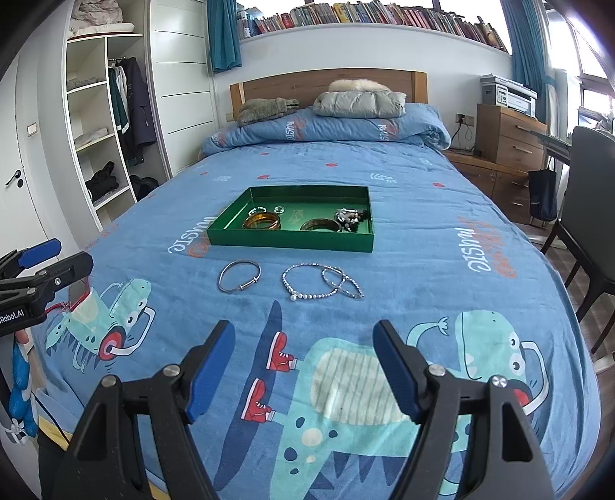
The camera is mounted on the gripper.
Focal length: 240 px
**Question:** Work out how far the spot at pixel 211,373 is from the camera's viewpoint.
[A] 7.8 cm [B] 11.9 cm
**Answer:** [A]

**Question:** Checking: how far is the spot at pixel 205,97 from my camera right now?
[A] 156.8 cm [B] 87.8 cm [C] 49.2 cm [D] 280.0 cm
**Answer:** [A]

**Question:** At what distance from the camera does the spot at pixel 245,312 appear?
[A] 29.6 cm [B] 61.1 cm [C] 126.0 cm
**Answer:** [A]

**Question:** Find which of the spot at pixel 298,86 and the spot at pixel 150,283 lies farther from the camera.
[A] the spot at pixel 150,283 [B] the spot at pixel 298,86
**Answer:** [B]

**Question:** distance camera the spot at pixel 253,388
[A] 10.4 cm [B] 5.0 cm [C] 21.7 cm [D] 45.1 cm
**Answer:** [C]

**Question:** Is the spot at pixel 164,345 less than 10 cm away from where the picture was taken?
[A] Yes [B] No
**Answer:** [B]

